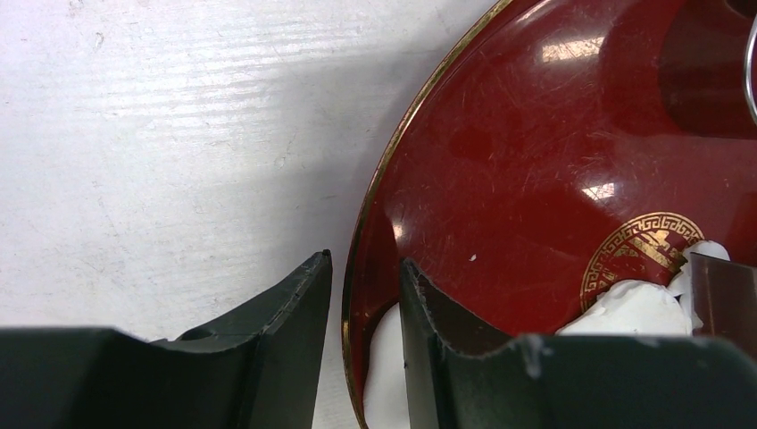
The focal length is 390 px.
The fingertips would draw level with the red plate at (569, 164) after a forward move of 4.2cm.
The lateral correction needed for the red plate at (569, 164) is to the right.
